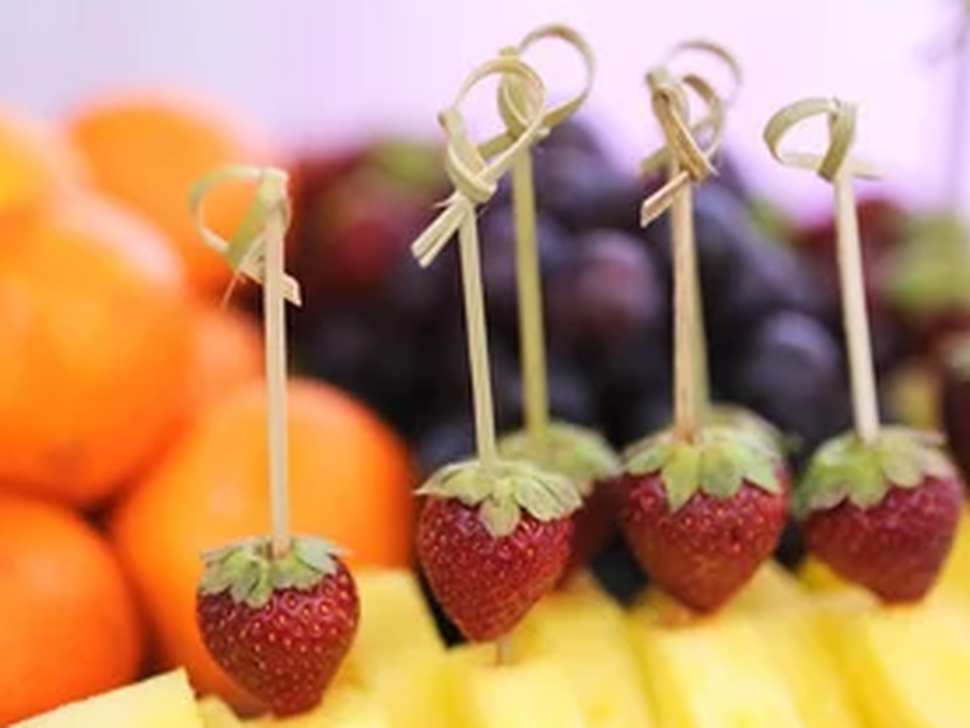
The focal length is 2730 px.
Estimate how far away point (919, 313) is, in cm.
65.6
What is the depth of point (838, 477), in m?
0.532
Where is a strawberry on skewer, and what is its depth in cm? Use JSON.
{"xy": [492, 491], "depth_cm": 50.1}
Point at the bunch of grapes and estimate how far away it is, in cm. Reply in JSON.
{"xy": [583, 299], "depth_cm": 59.3}
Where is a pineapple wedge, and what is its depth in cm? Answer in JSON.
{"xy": [414, 705], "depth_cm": 51.9}
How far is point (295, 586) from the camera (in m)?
0.493
